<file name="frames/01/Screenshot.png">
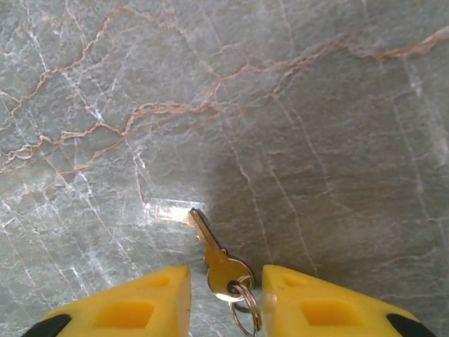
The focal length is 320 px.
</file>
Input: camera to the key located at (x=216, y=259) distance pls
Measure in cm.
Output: I'd say 9.5 cm.
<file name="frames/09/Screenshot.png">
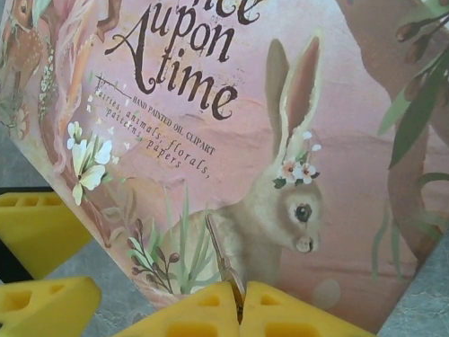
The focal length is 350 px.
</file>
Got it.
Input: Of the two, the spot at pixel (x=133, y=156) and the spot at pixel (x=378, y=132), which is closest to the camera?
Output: The spot at pixel (x=378, y=132) is in front.
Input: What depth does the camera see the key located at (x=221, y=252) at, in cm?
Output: It's about 10.5 cm away.
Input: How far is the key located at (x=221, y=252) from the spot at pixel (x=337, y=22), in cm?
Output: I get 7.1 cm.
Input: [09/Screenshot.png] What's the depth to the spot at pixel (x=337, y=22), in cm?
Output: About 8.7 cm.
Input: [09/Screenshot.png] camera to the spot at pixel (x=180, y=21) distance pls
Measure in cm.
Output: Looks like 11.9 cm.
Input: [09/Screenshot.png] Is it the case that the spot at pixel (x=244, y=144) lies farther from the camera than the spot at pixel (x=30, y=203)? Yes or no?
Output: no
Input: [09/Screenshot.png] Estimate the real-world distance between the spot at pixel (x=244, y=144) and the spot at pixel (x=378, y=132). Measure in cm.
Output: That's roughly 3.7 cm.
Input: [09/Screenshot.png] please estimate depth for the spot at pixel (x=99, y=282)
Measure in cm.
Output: Close to 28.7 cm.
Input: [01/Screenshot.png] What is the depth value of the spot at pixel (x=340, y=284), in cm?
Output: It's roughly 8.6 cm from the lens.
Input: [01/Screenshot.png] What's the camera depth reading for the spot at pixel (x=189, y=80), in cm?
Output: That's 8.2 cm.
